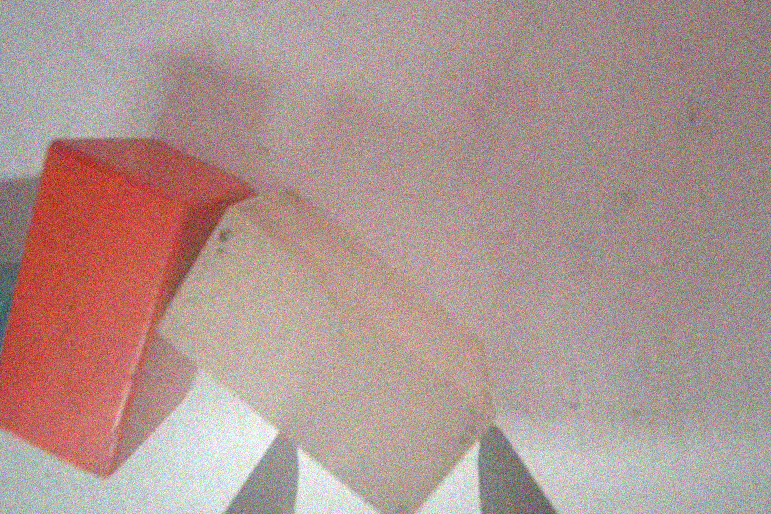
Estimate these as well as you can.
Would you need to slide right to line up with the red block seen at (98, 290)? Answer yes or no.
no
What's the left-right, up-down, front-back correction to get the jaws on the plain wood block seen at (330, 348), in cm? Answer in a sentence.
Reaching the plain wood block seen at (330, 348) means the fingers travel 1.2cm to the left, 3.2cm up and 0.4cm back.
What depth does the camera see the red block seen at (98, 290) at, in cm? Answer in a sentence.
Looking through the camera, the red block seen at (98, 290) is about 8.1cm away.
